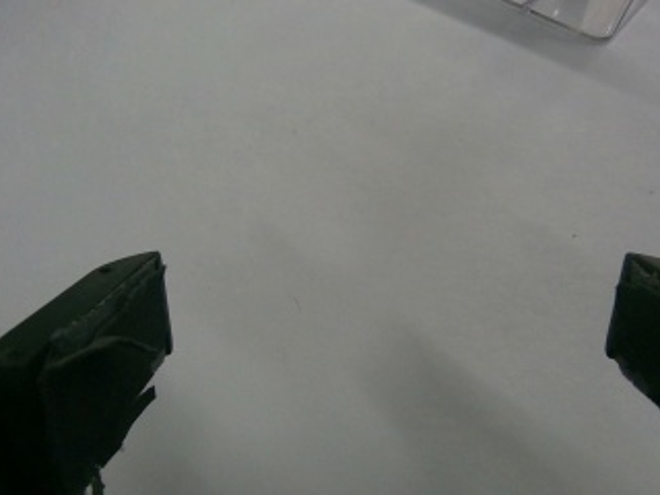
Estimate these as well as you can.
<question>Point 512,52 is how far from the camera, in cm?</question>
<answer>about 20.6 cm</answer>
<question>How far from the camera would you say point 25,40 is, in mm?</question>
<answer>about 243 mm</answer>
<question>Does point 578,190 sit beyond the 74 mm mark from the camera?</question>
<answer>yes</answer>
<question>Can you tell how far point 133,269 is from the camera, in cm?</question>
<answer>about 8.1 cm</answer>
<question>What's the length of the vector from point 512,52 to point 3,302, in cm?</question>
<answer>about 23.9 cm</answer>
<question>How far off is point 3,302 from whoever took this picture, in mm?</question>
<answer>about 172 mm</answer>
